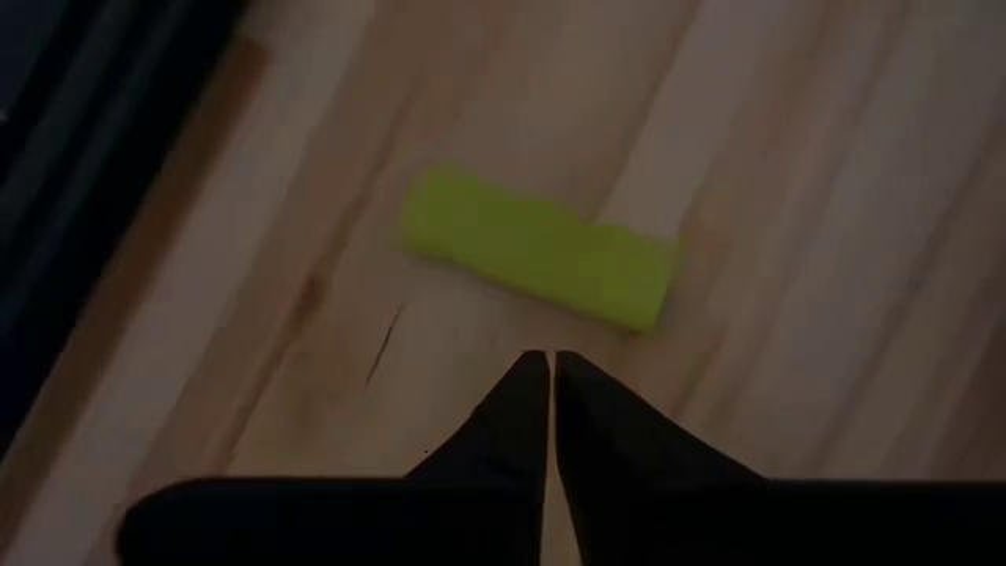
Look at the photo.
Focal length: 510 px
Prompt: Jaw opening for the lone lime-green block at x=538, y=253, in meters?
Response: 0.027 meters

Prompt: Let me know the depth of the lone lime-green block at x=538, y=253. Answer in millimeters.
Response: 143 millimeters

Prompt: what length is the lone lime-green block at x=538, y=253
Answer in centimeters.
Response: 7.8 centimeters

